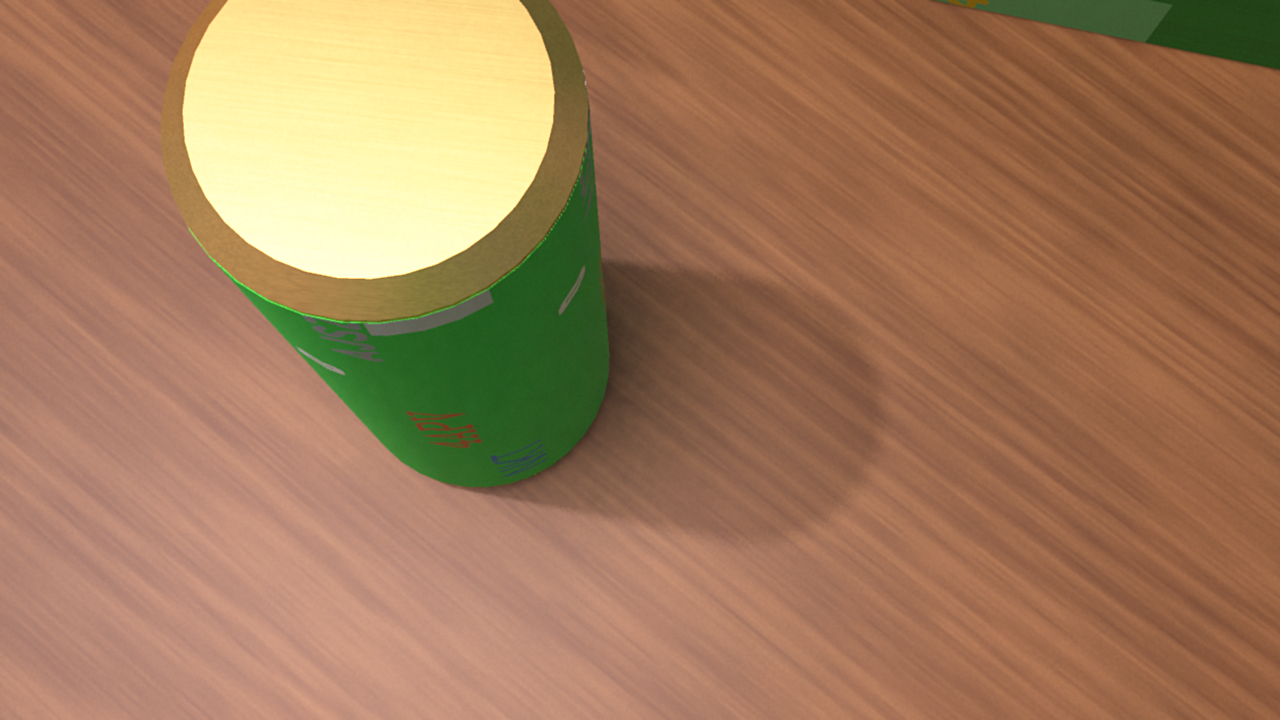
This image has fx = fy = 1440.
* **dist point [517, 91] to the can at pixel [406, 213]:** 0.020 m.
* **distance camera to point [591, 210]:** 0.199 m.
* **point-to-point distance point [132, 525]–point [358, 121]:** 0.155 m.
* **the can at pixel [406, 213] distance from viewpoint:** 0.171 m.
* **point [132, 525] distance from lens:** 0.296 m.
